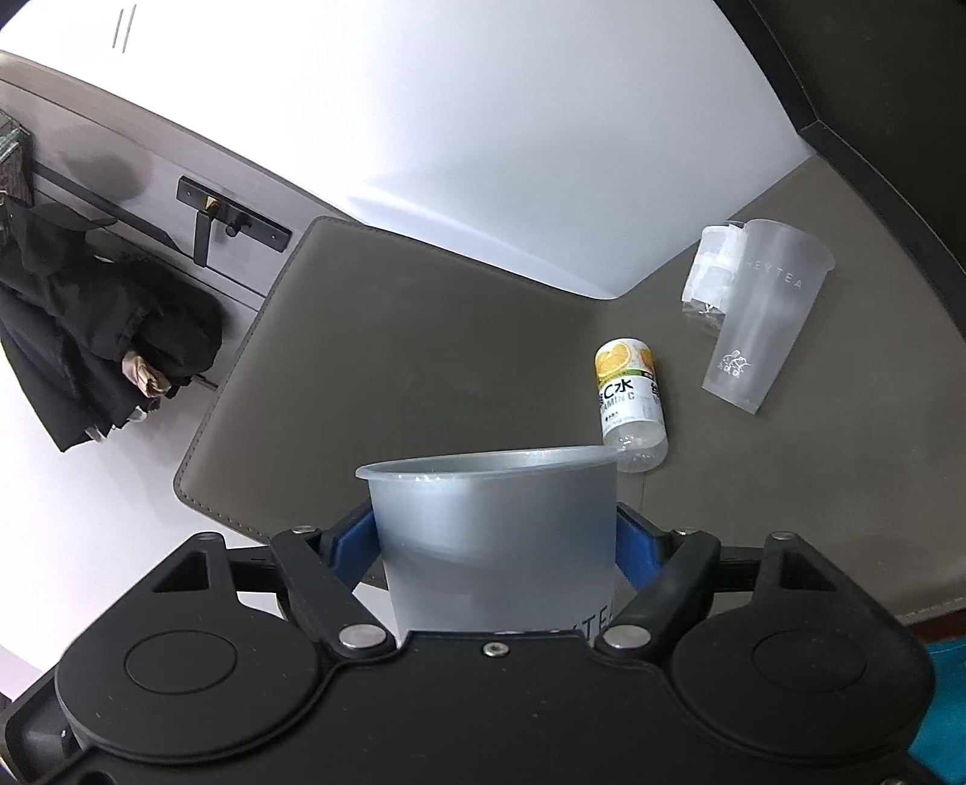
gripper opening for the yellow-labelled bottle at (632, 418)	57 mm
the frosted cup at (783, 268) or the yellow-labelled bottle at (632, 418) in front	the frosted cup
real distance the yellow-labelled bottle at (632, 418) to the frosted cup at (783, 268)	185 mm
